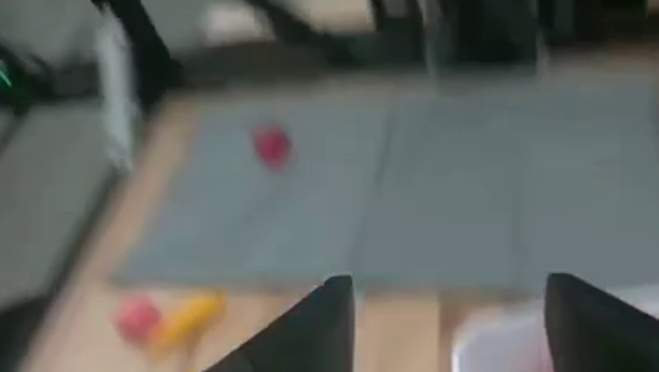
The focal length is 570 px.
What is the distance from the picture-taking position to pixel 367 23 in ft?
2.125

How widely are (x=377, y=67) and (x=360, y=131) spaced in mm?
89

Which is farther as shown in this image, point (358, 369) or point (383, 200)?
point (383, 200)

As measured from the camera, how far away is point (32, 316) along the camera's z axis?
19.46 inches

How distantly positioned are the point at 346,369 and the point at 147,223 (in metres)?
0.471

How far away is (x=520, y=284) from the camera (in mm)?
390

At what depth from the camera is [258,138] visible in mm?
542

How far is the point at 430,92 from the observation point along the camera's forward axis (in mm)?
548

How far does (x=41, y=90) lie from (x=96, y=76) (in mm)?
69

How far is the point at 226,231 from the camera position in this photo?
19.68 inches

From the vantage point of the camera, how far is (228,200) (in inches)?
20.67

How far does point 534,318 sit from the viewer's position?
285mm

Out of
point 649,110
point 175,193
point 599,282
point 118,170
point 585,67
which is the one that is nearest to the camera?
point 599,282

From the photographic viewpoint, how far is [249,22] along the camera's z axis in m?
0.716

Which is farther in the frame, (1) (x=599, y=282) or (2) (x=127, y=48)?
(2) (x=127, y=48)

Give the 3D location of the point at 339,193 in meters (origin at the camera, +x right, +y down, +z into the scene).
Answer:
(0.010, 0.006, 0.495)

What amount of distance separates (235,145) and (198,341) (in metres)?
0.209

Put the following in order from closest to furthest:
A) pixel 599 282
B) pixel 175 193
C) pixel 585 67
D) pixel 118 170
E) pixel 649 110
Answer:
pixel 599 282, pixel 649 110, pixel 585 67, pixel 175 193, pixel 118 170

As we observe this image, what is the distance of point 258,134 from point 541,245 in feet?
0.907

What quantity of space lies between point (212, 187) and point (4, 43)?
15.03 inches

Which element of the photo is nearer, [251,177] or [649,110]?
[649,110]

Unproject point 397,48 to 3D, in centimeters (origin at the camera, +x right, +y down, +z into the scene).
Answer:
(7.1, -14.2, 59.2)

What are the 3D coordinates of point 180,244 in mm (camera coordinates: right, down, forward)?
(-125, 50, 504)
